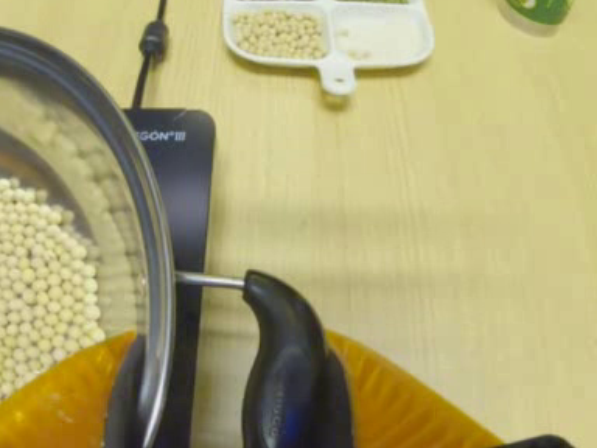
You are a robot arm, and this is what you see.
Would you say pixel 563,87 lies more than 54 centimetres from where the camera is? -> Nope
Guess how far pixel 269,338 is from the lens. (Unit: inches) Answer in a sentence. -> The distance between the lens and pixel 269,338 is 5.1 inches.
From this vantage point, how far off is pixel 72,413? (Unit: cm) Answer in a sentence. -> The distance from the camera to pixel 72,413 is 9.8 centimetres.
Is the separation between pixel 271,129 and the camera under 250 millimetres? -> Nope
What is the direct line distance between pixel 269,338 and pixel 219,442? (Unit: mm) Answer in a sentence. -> In the real scene, pixel 269,338 and pixel 219,442 are separated by 140 millimetres, point to point.
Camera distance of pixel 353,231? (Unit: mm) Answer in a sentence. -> From the lens, pixel 353,231 is about 291 millimetres away.
